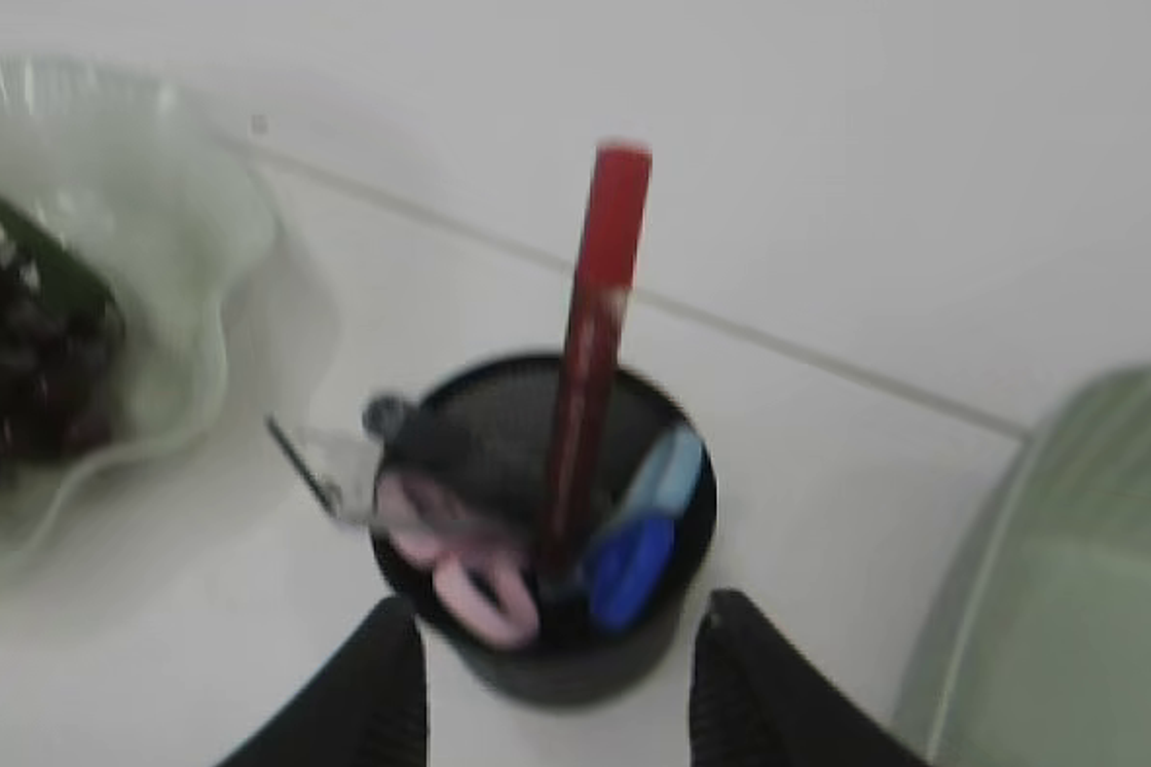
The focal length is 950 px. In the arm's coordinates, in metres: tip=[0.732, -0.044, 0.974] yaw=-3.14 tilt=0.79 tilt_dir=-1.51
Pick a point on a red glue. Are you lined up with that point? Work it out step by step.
Red glue: at (589, 361)
Where the gripper would land, going straight down: (582, 714)
Offset right in the picture ≈ 0.005 m
Offset up in the picture ≈ 0.061 m
Picture right, in the arm's axes = (cos(yaw), sin(yaw)) = (cos(-3.14), sin(-3.14)) = (-1.000, -0.002)
Picture up, in the arm's axes = (-sin(yaw), cos(yaw)) = (0.002, -1.000)
Move = offset right × picture right + offset up × picture up = 0.005 × (-1.000, -0.002) + 0.061 × (0.002, -1.000) = (-0.005, -0.061) m
Goal = tip + move = (0.732, -0.044) + (-0.005, -0.061) = (0.727, -0.105) m
Distance to move = √((-0.005)² + (-0.061)²) = 0.061 m
Lined up (within 0.02 m)? 0.061 ≥ 0.02, so no
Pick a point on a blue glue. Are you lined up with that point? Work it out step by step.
Blue glue: at (631, 544)
Where the gripper would land, going straight down: (582, 714)
Offset right in the picture ≈ 0.013 m
Offset up in the picture ≈ 0.029 m
Picture right, in the arm's axes = (cos(yaw), sin(yaw)) = (cos(-3.14), sin(-3.14)) = (-1.000, -0.002)
Picture up, in the arm's axes = (-sin(yaw), cos(yaw)) = (0.002, -1.000)
Move = offset right × picture right + offset up × picture up = 0.013 × (-1.000, -0.002) + 0.029 × (0.002, -1.000) = (-0.013, -0.029) m
Goal = tip + move = (0.732, -0.044) + (-0.013, -0.029) = (0.719, -0.073) m
Distance to move = √((-0.013)² + (-0.029)²) = 0.032 m
Lined up (within 0.02 m)? 0.032 ≥ 0.02, so no
